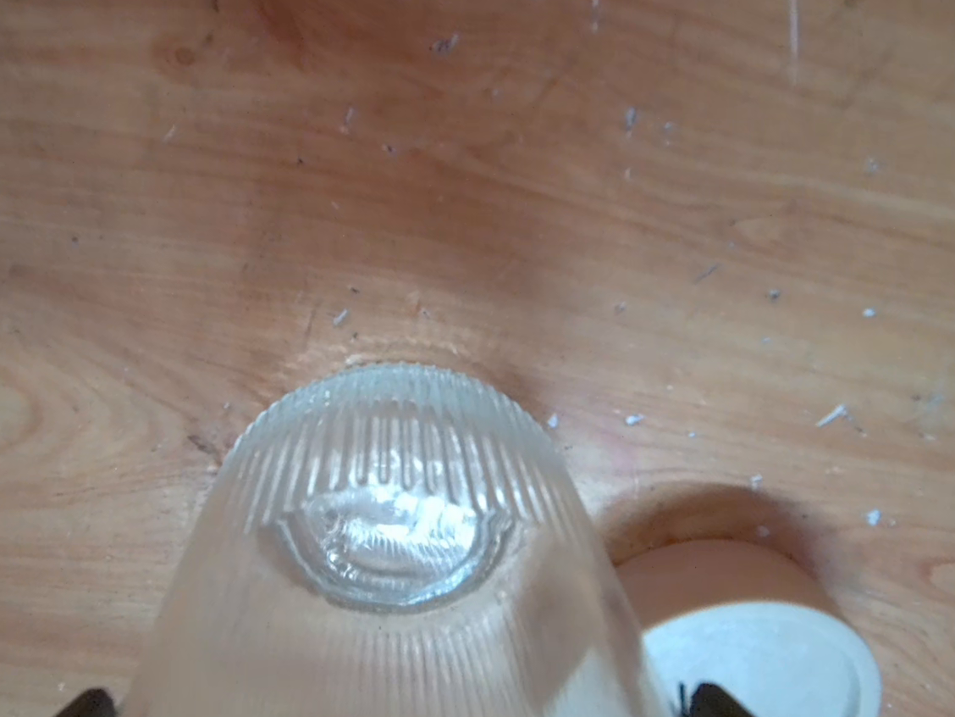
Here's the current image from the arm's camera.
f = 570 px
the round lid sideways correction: 7.9cm to the right
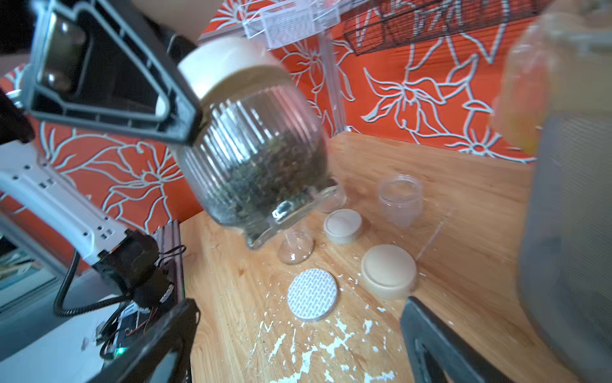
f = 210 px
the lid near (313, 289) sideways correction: 2.1cm to the right
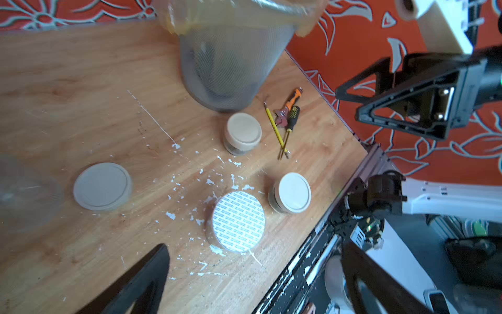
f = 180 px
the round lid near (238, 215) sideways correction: 2.4cm to the left
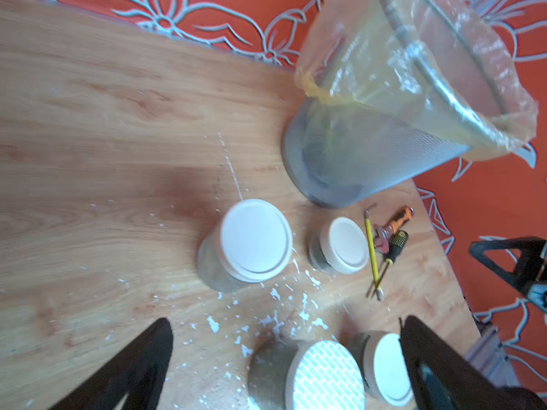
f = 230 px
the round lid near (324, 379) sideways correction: 3.9cm to the right
